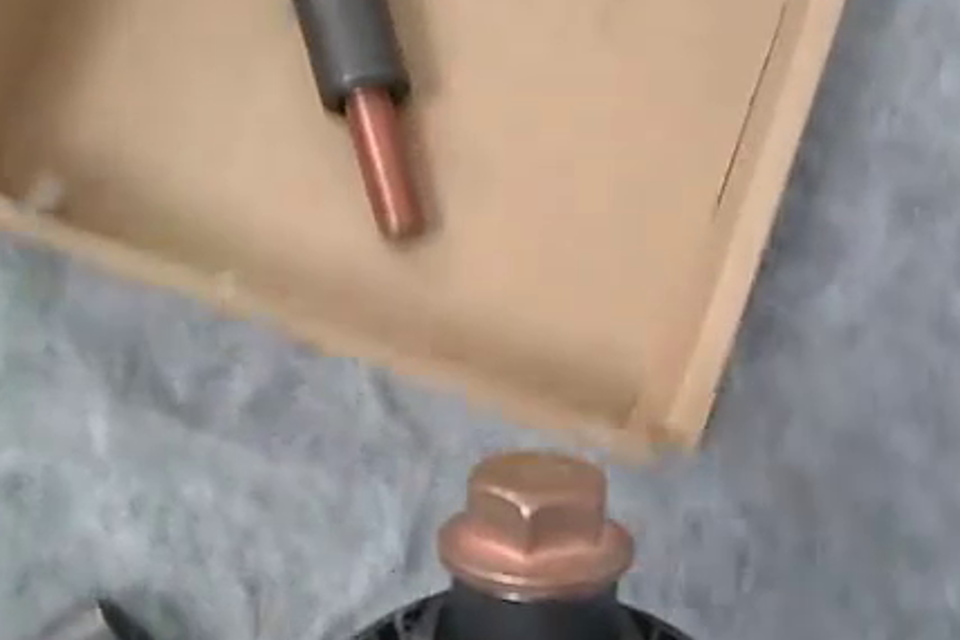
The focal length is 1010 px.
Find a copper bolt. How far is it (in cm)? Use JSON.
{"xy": [373, 115], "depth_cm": 22.2}
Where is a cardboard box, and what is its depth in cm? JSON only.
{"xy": [93, 84], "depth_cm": 23.6}
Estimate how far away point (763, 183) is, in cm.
20.1
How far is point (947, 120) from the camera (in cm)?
24.6
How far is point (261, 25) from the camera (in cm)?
23.9
